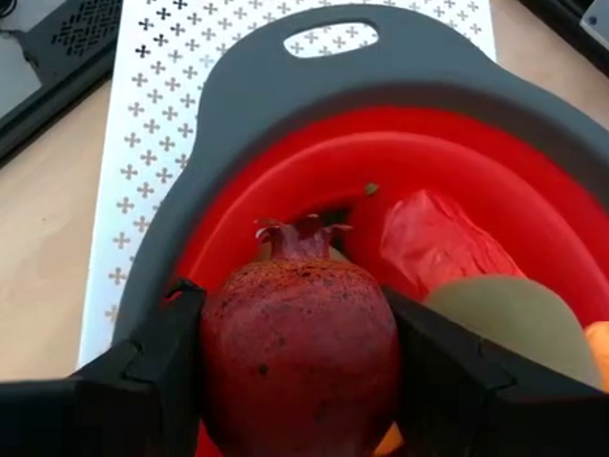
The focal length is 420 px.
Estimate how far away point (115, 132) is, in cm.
19.7
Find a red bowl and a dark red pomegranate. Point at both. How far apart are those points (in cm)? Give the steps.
Red bowl: pixel (562, 222), depth ≈ 16.3 cm
Dark red pomegranate: pixel (297, 338), depth ≈ 7.7 cm
Offset across the image ≈ 11.5 cm
Depth offset = 16.3 - 7.7 = 8.6 cm
Straight-line distance = sqrt(offset across the image^2 + depth offset^2) = sqrt(11.5^2 + 8.6^2) = 14.4 cm
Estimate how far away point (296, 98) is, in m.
0.123
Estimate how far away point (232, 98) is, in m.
0.121
